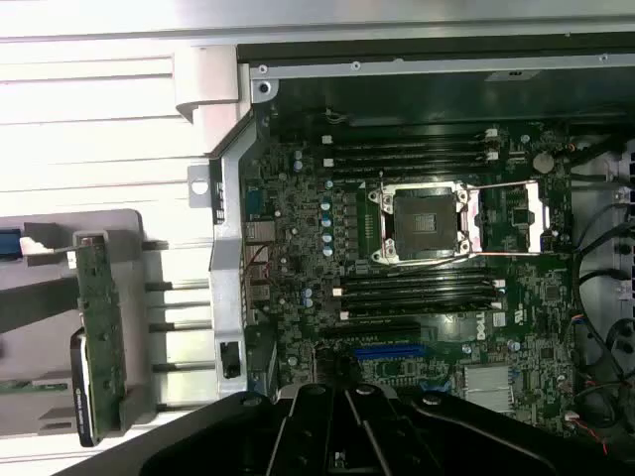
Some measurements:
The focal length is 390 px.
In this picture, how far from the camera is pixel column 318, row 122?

roughly 33.1 centimetres

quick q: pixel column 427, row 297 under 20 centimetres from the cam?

no

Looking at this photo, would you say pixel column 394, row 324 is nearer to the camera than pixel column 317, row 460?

no

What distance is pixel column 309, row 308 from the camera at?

roughly 36.1 centimetres

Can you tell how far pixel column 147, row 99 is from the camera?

roughly 36.8 centimetres

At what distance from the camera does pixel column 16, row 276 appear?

roughly 36.3 centimetres

